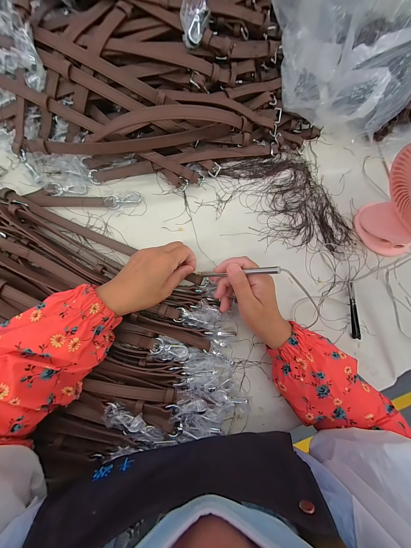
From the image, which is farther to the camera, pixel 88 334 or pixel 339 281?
pixel 339 281

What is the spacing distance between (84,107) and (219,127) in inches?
7.96

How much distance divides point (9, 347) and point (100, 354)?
0.085 meters

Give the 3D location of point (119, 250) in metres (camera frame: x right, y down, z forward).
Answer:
(-0.144, -0.040, 0.323)

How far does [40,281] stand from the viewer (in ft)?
0.955

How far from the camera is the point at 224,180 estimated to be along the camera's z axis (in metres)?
0.361

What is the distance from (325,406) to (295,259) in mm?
224

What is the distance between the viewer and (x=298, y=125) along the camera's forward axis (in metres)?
0.375

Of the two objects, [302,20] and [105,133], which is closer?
[105,133]

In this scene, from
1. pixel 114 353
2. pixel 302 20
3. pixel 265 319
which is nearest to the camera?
pixel 265 319

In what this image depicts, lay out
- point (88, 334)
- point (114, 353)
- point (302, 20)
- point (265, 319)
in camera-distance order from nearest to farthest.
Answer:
1. point (88, 334)
2. point (265, 319)
3. point (114, 353)
4. point (302, 20)

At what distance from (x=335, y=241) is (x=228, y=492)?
0.385 metres

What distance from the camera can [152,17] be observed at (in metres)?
0.276

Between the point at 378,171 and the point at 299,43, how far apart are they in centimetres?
26.5

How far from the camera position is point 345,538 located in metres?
0.157

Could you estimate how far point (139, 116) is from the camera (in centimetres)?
26.0

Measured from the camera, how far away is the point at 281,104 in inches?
13.34

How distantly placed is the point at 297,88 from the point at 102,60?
0.310 m

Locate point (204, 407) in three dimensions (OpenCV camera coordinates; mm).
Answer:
(-1, 179, 260)

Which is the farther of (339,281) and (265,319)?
(339,281)

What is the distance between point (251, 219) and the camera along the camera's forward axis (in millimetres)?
357

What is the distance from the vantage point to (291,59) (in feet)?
1.039

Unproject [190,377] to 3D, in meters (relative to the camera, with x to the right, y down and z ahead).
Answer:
(-0.022, 0.155, 0.291)
